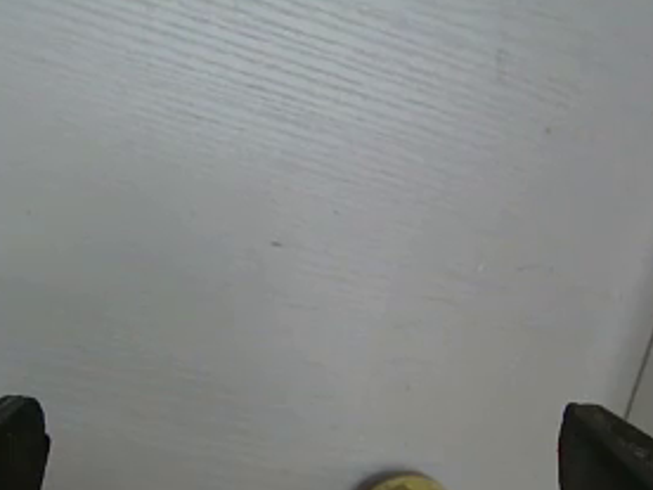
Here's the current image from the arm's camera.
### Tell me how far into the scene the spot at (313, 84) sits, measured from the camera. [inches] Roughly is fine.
I'd estimate 14 in.

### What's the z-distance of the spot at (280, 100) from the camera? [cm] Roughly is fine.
Roughly 35 cm.

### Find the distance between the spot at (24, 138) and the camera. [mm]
Roughly 327 mm.

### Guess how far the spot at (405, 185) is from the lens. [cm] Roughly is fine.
I'd estimate 36 cm.

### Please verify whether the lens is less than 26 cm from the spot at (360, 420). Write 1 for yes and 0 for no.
0

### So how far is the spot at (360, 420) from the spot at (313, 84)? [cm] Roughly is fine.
13 cm or so.

